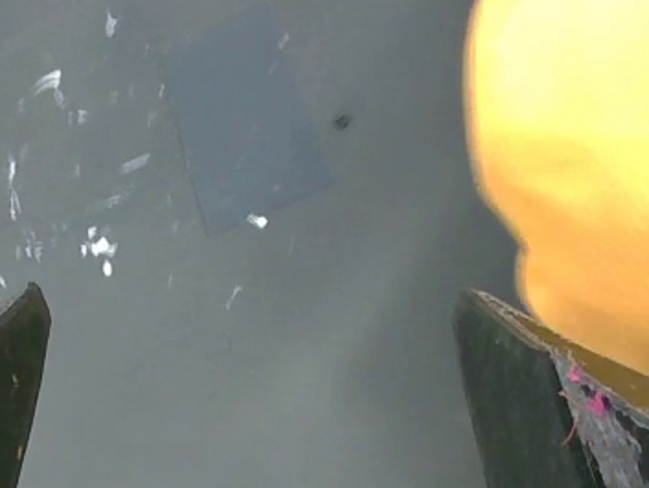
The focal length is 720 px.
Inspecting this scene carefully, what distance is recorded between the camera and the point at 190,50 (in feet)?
0.920

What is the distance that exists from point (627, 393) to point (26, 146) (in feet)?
0.879

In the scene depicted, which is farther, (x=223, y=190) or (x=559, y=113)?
(x=223, y=190)

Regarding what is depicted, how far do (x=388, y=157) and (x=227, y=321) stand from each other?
3.17 inches

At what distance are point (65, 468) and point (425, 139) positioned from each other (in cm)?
17.8

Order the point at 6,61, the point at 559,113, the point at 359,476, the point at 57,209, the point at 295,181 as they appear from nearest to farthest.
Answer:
the point at 559,113
the point at 359,476
the point at 295,181
the point at 57,209
the point at 6,61

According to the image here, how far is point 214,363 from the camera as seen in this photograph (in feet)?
0.835

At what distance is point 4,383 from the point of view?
12.1 centimetres

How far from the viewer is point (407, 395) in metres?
0.232

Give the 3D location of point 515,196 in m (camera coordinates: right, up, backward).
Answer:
(0.042, 0.011, -0.162)

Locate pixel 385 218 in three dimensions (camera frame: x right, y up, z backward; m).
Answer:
(0.020, 0.009, -0.244)

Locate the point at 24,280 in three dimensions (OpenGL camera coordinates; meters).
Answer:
(-0.123, -0.015, -0.285)

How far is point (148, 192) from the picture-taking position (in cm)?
27.5

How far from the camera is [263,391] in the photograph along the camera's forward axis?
247 millimetres

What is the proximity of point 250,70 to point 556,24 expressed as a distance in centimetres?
14.4

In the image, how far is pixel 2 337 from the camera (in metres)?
0.120

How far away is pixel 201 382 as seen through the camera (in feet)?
0.835

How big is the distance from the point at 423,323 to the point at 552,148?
9.6 cm

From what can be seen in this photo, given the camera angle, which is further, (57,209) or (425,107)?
(57,209)

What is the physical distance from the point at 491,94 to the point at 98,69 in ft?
0.625

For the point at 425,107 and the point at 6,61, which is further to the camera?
the point at 6,61

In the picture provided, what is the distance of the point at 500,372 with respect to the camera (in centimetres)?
12.6

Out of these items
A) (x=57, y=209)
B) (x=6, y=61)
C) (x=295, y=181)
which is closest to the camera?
(x=295, y=181)
